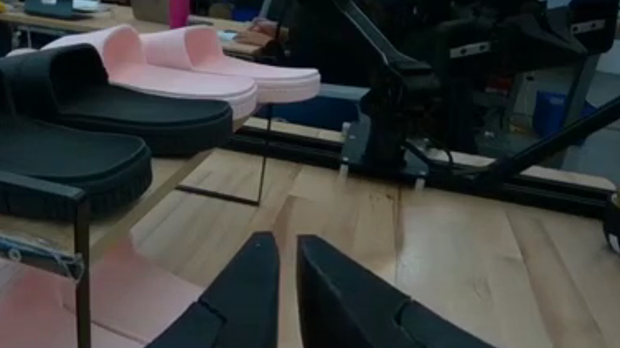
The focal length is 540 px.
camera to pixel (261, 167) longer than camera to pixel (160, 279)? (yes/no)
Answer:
yes
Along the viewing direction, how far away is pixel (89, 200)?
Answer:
25.3 centimetres
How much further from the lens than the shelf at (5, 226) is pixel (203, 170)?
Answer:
48.7 centimetres
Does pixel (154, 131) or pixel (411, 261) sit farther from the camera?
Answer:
pixel (411, 261)
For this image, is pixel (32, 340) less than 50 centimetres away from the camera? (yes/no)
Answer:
yes
